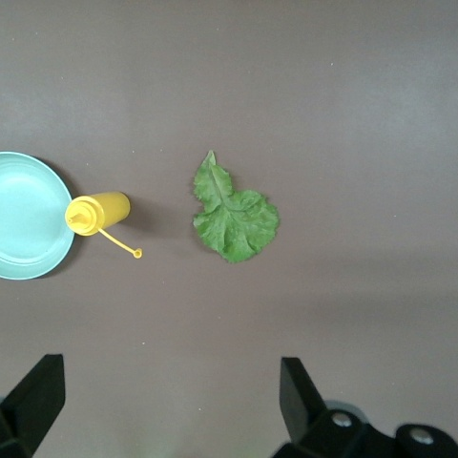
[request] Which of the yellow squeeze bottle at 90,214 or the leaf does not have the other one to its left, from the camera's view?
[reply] The yellow squeeze bottle
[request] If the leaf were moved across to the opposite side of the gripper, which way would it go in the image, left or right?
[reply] Left
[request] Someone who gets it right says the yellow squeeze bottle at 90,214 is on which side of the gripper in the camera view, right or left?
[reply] Left
